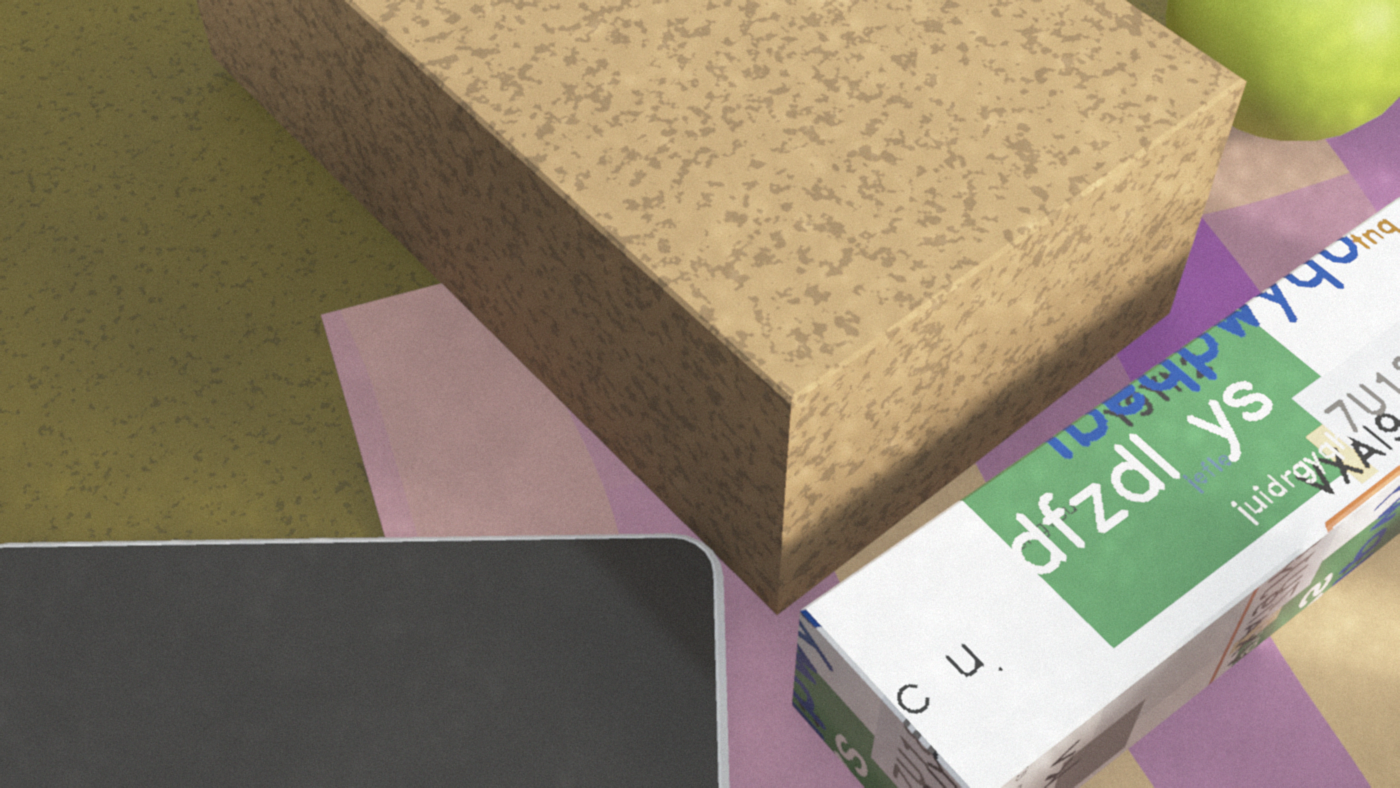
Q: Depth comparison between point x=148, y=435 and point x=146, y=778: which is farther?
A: That would be point x=148, y=435.
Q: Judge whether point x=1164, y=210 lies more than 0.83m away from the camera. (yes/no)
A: No
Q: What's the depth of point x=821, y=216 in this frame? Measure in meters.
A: Roughly 0.331m.
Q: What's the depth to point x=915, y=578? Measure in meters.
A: About 0.325m.
